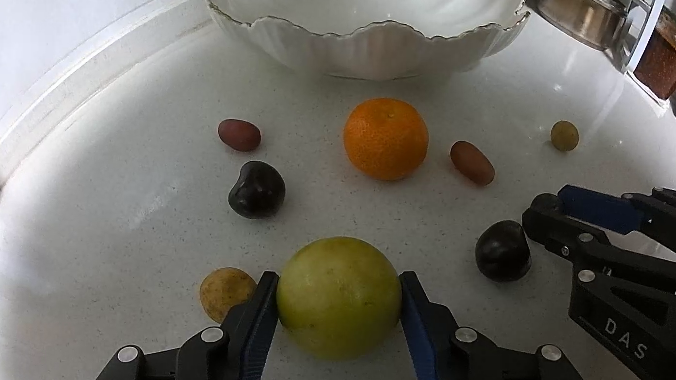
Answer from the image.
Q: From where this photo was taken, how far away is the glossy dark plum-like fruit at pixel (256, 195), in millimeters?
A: 138 mm
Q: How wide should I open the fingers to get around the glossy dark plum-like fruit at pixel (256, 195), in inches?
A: 1.0 in
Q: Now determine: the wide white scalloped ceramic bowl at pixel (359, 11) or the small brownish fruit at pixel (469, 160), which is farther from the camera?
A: The wide white scalloped ceramic bowl
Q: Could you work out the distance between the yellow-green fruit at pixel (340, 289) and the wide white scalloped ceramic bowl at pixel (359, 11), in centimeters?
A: 29.3 cm
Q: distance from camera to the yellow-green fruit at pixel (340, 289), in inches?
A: 3.5 in
